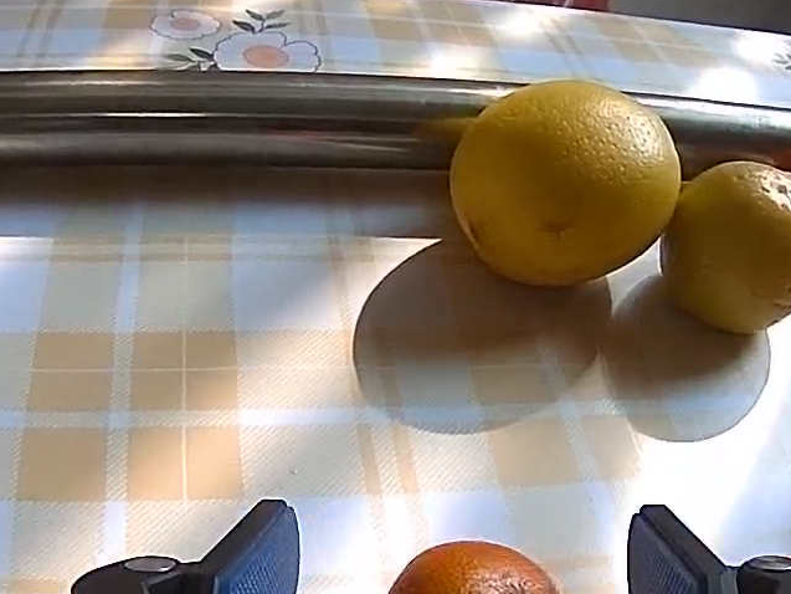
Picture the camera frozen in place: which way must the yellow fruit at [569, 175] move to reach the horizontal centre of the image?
Left
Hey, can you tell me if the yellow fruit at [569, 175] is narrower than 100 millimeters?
Yes
